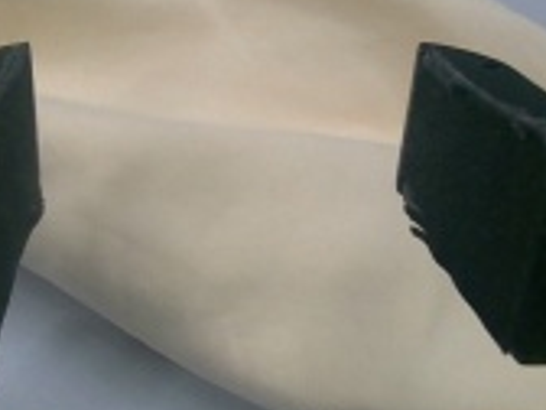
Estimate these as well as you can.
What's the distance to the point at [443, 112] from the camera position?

roughly 0.106 m

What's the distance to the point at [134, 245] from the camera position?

roughly 0.156 m

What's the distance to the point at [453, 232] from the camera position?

roughly 0.105 m

